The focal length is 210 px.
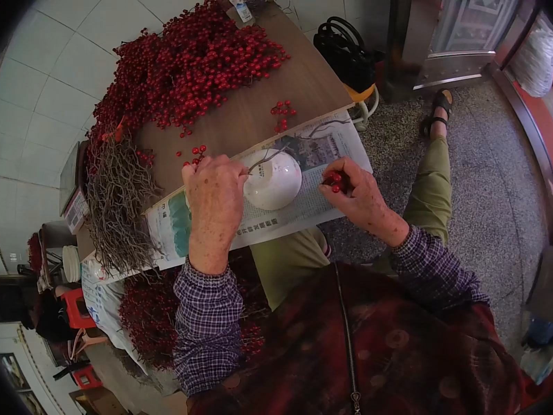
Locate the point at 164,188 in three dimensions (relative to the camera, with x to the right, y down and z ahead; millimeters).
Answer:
(-266, -46, 456)

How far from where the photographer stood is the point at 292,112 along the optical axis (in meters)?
0.372

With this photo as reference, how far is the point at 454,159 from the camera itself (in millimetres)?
676

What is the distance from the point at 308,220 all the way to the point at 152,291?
2.516ft

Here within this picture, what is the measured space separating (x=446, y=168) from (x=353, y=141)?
42.2 centimetres

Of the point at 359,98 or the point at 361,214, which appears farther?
the point at 359,98

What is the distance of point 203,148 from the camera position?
313 mm

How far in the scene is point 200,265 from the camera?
0.803ft

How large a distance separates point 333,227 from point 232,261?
1.377 ft

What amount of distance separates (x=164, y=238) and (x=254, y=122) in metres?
0.350

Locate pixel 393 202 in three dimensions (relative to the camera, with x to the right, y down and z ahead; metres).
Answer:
(0.467, -0.022, 0.761)

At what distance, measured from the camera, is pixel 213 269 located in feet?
0.814

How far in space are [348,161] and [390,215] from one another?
4.10 inches

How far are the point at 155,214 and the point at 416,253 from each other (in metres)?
0.580

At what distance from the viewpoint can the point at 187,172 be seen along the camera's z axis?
0.272 m

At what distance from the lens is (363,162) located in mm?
348

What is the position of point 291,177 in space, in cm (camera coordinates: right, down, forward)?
(2.5, -5.1, 35.7)

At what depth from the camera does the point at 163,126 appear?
1.597ft

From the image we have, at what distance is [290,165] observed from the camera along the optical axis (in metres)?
0.360
